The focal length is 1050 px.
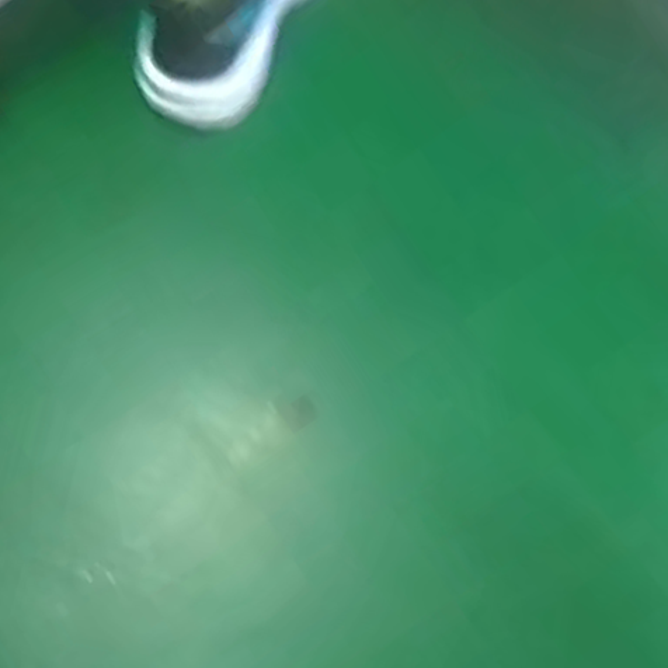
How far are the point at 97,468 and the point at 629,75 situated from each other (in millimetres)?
405

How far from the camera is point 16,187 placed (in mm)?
642

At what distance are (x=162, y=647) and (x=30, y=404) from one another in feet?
0.511

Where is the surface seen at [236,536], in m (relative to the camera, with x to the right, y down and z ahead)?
(-0.054, 0.111, 0.573)

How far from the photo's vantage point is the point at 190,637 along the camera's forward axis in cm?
55.4

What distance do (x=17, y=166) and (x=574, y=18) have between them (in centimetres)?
36.7

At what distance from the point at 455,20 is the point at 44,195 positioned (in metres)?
0.287

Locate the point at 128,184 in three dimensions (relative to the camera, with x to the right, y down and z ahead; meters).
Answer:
(-0.129, -0.093, 0.651)

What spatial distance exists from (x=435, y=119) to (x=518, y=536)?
0.255 metres

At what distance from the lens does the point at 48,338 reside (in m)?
0.606

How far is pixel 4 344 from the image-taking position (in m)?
0.603

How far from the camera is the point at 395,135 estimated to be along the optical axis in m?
0.652

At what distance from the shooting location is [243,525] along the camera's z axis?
0.576 meters

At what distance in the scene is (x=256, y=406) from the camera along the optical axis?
1.977 feet

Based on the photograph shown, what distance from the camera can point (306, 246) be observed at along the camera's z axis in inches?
25.11

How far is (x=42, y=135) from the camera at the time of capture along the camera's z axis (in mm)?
656

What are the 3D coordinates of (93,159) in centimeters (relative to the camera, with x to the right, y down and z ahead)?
(-15.2, -11.0, 65.5)
